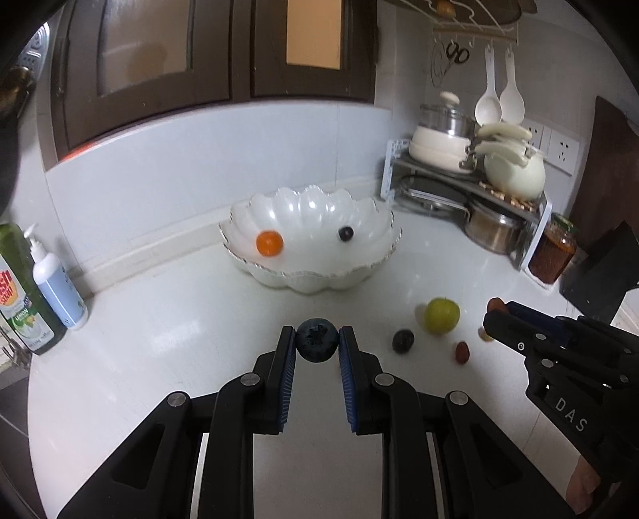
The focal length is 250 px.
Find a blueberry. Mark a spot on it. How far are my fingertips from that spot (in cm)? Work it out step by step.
Where the fingertips would meet: pixel (316, 335), depth ~ 13.1 cm
Blueberry: pixel (316, 339), depth ~ 11.4 cm
Ahead = object depth - fingertip depth = 11.4 - 13.1 = -1.7 cm
Right of the fingertips ~ 0.0 cm
Down from the fingertips ~ -0.2 cm
Distance = sqrt(ahead**2 + right**2 + down**2) = sqrt((-1.7)**2 + 0.0**2 + (-0.2)**2) = 1.7 cm
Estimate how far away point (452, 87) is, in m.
0.409
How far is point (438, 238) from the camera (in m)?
0.494
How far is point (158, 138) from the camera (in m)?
0.293
